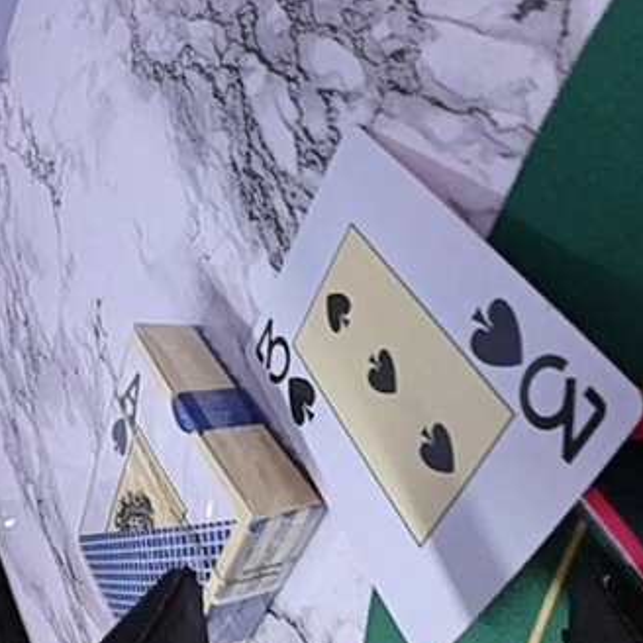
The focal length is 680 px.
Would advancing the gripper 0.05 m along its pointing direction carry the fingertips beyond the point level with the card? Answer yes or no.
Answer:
Yes
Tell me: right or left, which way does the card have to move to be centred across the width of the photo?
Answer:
Left
